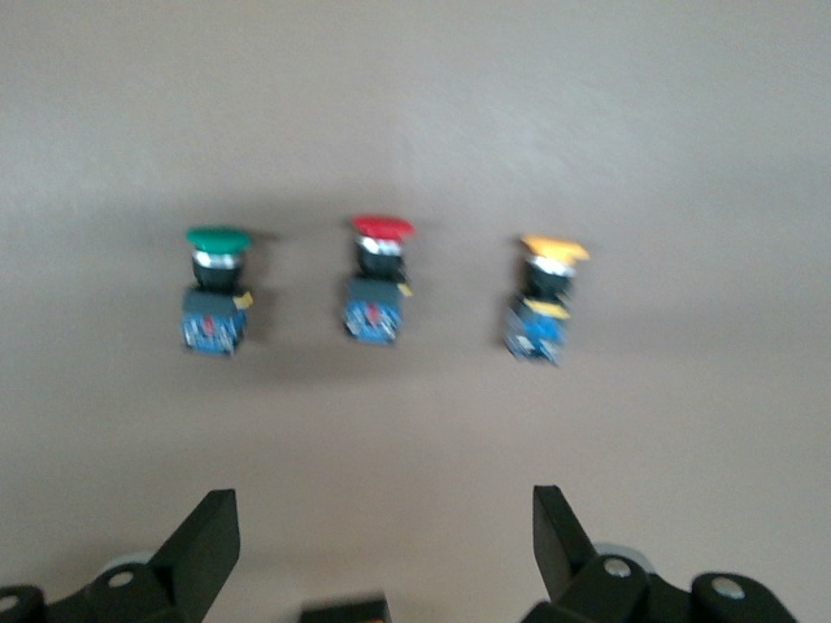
How far must you still advance to be level with the green-capped button? Round it. Tell me briefly.
15 cm from the fingertips.
what correction lines the end effector up with the green-capped button? horizontal and vertical
Round it. Tell me briefly.
Move 11 cm left and 9 cm up to align with the green-capped button.
